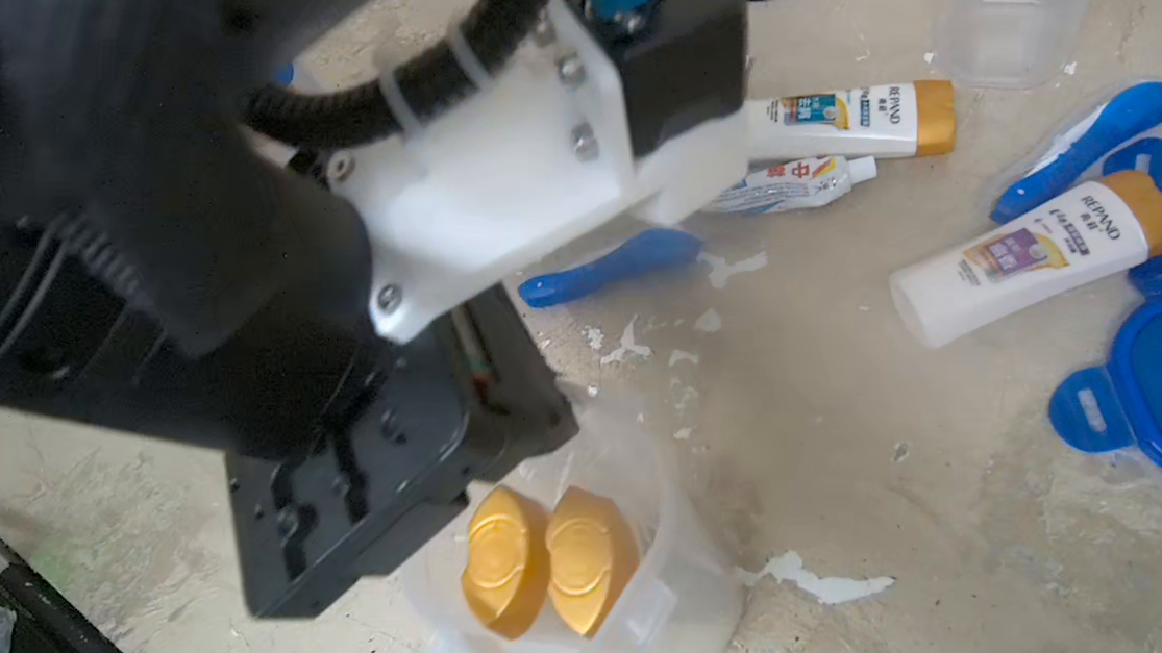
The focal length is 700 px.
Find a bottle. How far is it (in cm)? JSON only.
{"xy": [1110, 223], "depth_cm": 30.9}
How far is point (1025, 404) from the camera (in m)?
0.309
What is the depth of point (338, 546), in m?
0.137
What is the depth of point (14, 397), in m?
0.107
